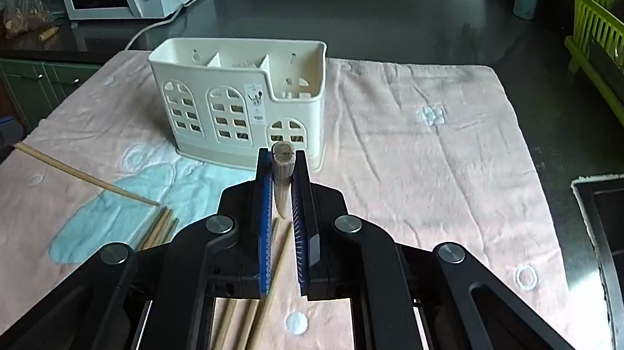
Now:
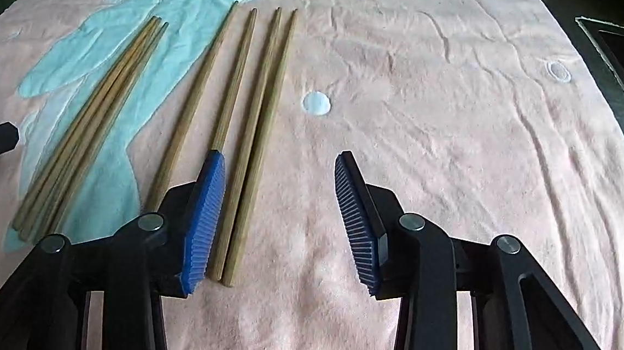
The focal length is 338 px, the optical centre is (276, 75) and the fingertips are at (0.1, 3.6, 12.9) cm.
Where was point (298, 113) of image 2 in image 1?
[281, 332]
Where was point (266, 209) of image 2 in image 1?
out of view
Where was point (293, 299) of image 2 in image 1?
out of view
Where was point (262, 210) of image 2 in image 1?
out of view
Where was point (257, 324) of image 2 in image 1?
out of view
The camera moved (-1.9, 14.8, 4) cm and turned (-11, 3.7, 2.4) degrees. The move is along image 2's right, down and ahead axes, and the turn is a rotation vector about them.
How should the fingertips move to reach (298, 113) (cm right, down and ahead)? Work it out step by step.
Match in image 1: (281, 332)
Lens distortion: too large to triangulate
Depth by eye ≈ 22.8 cm
Right of the camera = (x - centre x) · depth / focal length = (298 - 276) · 22.8 / 338 = 1.5 cm
Down from the camera = (y - centre y) · depth / focal length = (113 - 75) · 22.8 / 338 = 2.6 cm
Offset = (right, down, depth) - fingertips = (1.5, 2.6, 22.8) - (0.1, 3.6, 12.9) = (1.4, -1.0, 9.9) cm
If I closed now, would that point be between the fingertips? no
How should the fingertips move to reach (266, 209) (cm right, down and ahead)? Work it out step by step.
Match in image 1: out of view, so can't triangulate
Depth by eye ≈ 17.9 cm
Right of the camera ≈ -0.6 cm
Down from the camera ≈ 7.5 cm
Offset = (right, down, depth) - fingertips = (-0.6, 7.5, 17.9) - (0.1, 3.6, 12.9) = (-0.7, 3.9, 5.0) cm
If I closed now, would that point be between the fingertips? no
